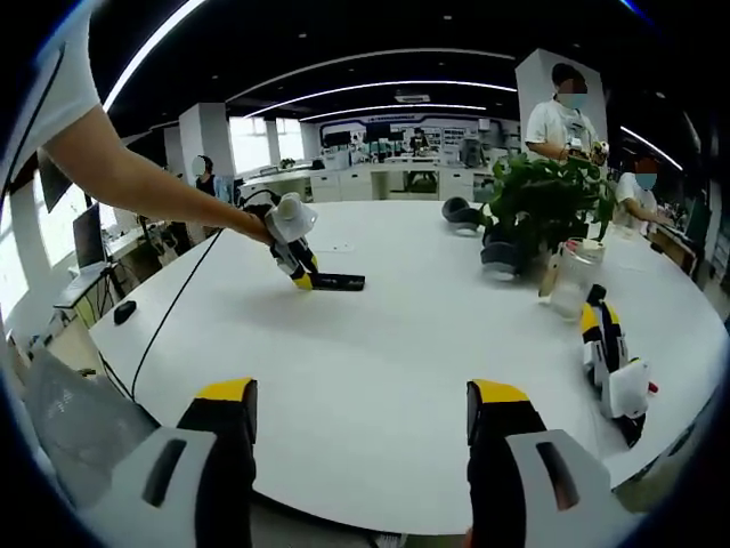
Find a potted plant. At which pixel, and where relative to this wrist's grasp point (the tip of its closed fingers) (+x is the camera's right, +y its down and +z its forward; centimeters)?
(545, 195), offset (37.1, -22.1, 25.1)

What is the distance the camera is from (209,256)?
74.1 centimetres

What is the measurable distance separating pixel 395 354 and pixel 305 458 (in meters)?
0.19

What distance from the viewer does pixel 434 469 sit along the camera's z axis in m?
0.18

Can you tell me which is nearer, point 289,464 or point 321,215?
point 289,464

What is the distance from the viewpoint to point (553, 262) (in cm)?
33.1

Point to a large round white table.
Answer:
(376, 377)

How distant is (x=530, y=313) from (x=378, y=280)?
0.32 m

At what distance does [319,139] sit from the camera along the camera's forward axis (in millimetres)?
4986

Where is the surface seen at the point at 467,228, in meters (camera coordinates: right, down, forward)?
(0.325, -0.144, 0.700)

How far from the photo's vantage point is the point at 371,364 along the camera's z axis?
0.32 m

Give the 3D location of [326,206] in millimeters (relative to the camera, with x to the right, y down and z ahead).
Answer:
(-182, -341, 1152)

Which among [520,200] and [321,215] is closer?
[520,200]

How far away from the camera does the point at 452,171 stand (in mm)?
2213

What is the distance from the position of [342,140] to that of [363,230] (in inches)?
180.05

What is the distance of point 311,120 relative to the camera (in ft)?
15.71

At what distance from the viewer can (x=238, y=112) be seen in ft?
11.51

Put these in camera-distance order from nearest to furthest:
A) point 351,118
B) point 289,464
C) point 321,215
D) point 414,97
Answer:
point 289,464
point 321,215
point 414,97
point 351,118

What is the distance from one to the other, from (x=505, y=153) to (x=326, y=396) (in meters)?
3.24
